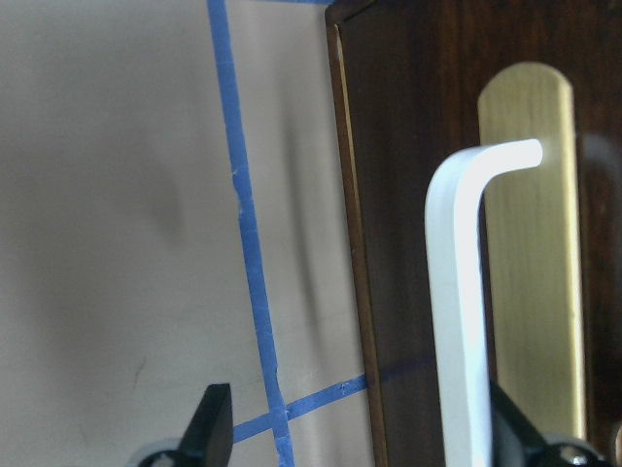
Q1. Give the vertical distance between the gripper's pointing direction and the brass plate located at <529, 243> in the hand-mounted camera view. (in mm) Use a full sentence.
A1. In the tool frame, the brass plate located at <529, 243>'s up/down displacement from the approach line is 56 millimeters up.

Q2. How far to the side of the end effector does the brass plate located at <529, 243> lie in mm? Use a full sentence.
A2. The lateral move that lines the hand up with the brass plate located at <529, 243> is 59 millimeters to the right.

